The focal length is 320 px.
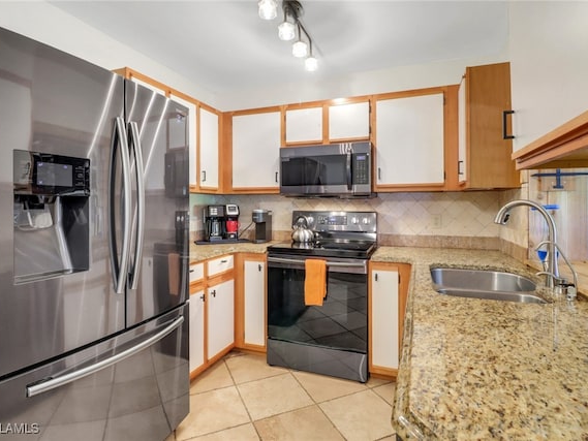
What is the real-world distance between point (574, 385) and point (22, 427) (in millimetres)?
1505

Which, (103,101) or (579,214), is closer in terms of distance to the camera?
(103,101)

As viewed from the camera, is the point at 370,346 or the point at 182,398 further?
the point at 370,346

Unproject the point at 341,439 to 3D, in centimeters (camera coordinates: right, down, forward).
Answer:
(25, 117, 170)

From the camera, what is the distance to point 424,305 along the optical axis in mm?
1101

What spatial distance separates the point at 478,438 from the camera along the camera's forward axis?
45 cm

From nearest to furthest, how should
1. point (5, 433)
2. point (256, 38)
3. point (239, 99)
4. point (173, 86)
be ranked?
point (5, 433), point (256, 38), point (173, 86), point (239, 99)

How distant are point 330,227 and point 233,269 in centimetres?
92

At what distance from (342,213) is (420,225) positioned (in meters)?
0.66

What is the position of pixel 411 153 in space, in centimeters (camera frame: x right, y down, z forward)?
(91, -52, 244)

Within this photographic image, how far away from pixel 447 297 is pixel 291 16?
169 centimetres

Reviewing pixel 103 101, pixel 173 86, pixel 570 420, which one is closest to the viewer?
pixel 570 420

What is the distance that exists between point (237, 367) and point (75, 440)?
4.49 feet

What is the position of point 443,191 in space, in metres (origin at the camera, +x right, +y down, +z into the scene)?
(1.20, -0.23, 2.53)

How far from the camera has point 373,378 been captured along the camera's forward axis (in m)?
2.29

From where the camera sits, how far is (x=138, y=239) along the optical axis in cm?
137

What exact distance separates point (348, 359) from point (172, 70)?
2696 millimetres

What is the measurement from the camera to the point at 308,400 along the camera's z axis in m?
2.04

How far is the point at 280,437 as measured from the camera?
67.3 inches

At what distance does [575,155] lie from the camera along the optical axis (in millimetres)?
770

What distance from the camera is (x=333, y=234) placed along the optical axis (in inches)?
112

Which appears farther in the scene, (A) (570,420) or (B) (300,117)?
(B) (300,117)

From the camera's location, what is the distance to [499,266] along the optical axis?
1.77 meters
